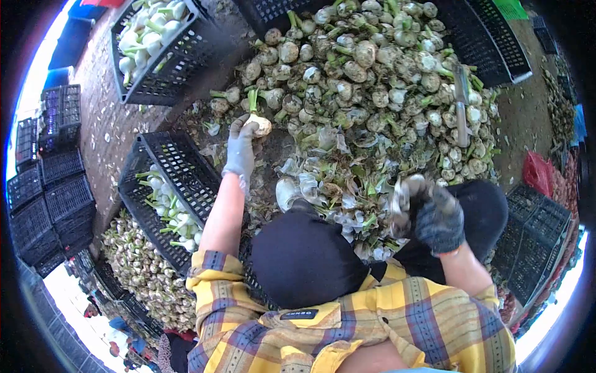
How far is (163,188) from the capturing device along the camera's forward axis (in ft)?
1.87

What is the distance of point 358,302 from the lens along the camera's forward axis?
0.728ft

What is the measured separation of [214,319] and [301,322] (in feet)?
0.37

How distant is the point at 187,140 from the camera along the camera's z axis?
622 millimetres

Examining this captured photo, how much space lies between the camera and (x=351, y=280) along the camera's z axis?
269 millimetres

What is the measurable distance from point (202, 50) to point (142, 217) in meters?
0.62

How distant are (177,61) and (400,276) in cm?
71.9

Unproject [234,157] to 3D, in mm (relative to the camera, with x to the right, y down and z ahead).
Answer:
(-123, -52, 346)

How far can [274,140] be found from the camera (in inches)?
24.03

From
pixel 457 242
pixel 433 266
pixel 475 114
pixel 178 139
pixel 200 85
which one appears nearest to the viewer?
pixel 457 242

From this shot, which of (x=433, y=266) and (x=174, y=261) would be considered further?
(x=174, y=261)

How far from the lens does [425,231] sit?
0.817 ft

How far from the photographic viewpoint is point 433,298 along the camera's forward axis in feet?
0.56

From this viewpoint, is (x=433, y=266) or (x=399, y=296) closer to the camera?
(x=399, y=296)

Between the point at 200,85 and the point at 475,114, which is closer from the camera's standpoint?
the point at 475,114

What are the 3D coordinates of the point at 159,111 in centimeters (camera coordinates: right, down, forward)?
(-52.5, -27.3, 53.2)

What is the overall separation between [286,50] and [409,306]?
1.986ft

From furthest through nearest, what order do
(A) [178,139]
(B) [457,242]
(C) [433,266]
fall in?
1. (A) [178,139]
2. (C) [433,266]
3. (B) [457,242]

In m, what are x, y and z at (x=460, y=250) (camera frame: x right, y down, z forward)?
(0.253, 0.103, 0.207)

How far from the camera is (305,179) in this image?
549mm

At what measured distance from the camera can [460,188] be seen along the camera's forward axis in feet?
0.81

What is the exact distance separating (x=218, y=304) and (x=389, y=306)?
0.745 ft

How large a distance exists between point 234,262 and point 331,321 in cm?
18.0
